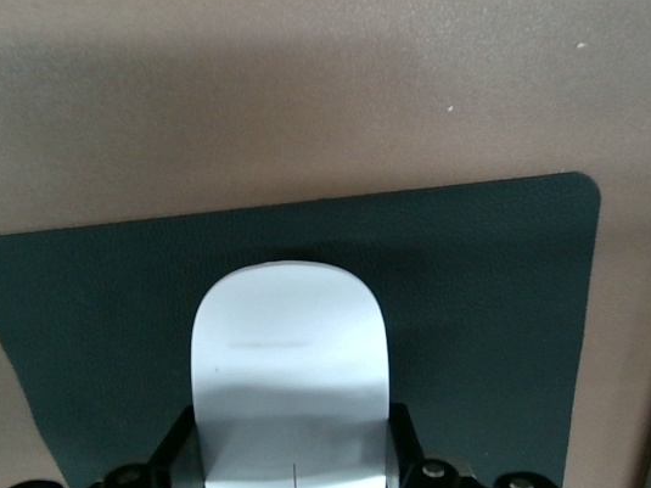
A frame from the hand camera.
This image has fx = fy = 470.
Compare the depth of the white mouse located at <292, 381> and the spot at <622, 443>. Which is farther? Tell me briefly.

The spot at <622, 443> lies farther out.

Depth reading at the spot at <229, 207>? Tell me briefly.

Maybe 15.0 cm.

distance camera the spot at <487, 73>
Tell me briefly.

That's 13.7 cm.

